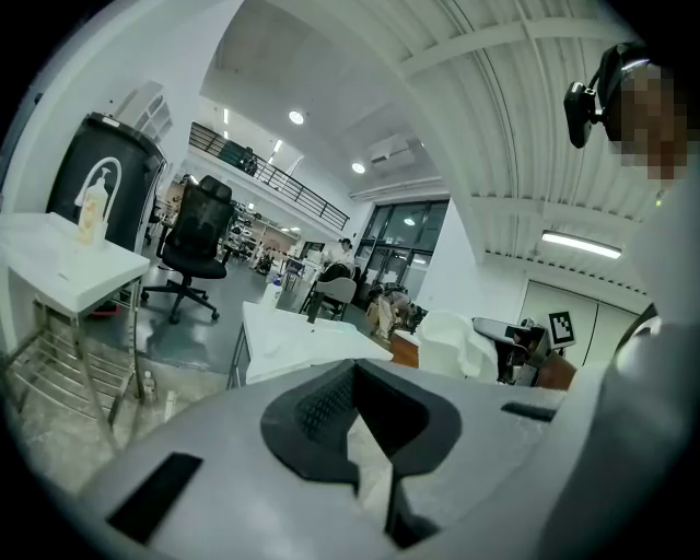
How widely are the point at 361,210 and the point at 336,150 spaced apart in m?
2.750

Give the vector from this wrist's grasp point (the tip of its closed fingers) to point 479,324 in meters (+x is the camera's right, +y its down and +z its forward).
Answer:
(0.210, 0.027, 0.125)

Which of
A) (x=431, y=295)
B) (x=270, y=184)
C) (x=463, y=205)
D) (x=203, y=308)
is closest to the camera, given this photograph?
(x=203, y=308)

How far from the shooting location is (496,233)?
2416 mm

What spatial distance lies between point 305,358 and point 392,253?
5.485 metres

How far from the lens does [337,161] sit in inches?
233.66

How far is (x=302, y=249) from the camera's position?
7148 mm

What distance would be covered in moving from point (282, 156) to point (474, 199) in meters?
6.403

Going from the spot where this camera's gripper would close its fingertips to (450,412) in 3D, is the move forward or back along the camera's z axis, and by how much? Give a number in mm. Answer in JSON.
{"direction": "back", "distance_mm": 65}

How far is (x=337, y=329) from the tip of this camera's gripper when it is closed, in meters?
0.909

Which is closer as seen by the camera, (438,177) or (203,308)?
(203,308)

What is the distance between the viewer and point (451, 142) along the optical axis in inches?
50.97

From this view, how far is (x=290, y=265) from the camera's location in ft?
11.519

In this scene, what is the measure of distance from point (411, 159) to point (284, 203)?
475.4 centimetres

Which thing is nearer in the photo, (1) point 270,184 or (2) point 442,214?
(2) point 442,214

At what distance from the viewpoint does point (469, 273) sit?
342.8 cm

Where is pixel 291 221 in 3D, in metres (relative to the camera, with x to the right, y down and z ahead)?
(-2.433, -2.262, 6.339)

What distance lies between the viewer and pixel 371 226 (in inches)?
270.02

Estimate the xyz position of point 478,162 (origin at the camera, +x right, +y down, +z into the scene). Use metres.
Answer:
(1.463, -1.321, 1.395)

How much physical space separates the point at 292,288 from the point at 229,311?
255.4 centimetres

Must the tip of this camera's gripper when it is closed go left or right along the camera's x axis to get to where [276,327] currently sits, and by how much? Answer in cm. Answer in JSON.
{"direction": "left", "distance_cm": 32.1}

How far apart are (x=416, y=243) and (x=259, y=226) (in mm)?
5712

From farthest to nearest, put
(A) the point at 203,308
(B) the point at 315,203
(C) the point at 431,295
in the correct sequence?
(B) the point at 315,203 > (C) the point at 431,295 > (A) the point at 203,308

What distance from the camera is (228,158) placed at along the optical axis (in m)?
4.008

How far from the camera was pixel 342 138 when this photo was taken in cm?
471.0

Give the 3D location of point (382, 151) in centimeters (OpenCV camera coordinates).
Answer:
(99.3, -403.7, 452.8)

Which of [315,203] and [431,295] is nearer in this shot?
[431,295]
